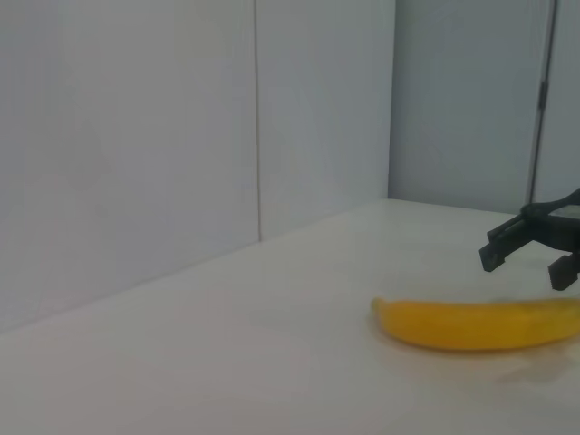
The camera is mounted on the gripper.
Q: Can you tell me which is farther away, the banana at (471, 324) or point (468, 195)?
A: Point (468, 195) is the more distant one.
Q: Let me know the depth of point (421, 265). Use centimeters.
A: 64 cm or so.
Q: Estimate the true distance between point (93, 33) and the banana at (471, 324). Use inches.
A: 16 in or so.
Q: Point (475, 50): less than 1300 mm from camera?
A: yes
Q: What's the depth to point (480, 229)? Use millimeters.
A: Close to 795 mm.
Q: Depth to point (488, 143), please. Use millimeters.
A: Its depth is about 909 mm.
